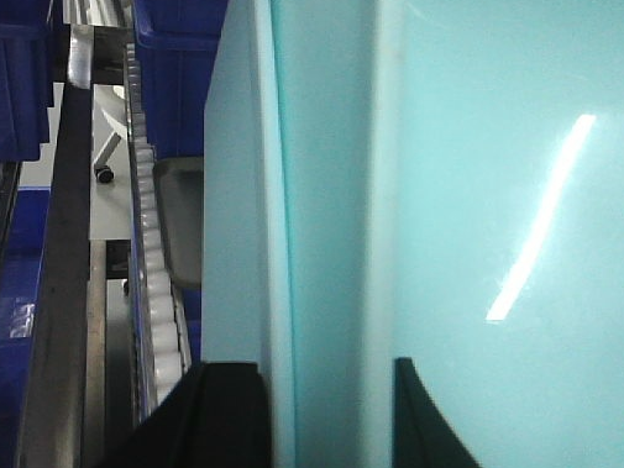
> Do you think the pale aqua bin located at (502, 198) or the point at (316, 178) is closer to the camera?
point at (316, 178)
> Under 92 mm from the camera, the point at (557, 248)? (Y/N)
N
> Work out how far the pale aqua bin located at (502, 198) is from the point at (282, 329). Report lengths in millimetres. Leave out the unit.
114
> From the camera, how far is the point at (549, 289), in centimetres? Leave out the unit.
20.9
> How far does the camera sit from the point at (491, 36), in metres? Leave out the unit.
0.210
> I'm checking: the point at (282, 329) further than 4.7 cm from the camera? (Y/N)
Y
